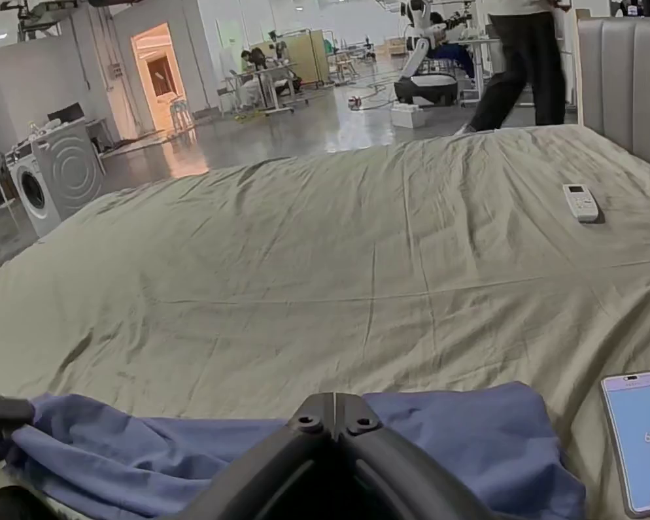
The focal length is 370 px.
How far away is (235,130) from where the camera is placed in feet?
16.716

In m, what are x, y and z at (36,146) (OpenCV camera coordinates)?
(-2.121, -0.797, 2.103)

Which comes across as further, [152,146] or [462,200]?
[152,146]

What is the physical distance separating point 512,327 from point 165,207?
38.79 inches

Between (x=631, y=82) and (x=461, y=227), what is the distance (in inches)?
24.11

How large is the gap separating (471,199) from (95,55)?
26.569ft

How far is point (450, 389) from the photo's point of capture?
352 millimetres

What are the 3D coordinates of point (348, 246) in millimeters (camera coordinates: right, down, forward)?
(40, -22, 635)

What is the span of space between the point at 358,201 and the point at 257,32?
7.461 meters

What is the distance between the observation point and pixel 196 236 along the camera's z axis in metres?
0.802

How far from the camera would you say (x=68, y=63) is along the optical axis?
5801 mm

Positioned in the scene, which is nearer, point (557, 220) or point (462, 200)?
point (557, 220)

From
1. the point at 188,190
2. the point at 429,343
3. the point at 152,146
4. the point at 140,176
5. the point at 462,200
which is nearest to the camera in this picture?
the point at 429,343

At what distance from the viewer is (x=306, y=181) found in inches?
37.86

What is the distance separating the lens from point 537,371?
0.337 meters

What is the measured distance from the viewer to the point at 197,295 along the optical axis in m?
0.594

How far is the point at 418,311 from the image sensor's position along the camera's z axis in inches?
18.13

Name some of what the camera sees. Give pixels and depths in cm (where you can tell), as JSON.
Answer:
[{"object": "remote", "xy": [581, 202], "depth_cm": 56.2}, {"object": "blue shirt", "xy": [246, 438]}]
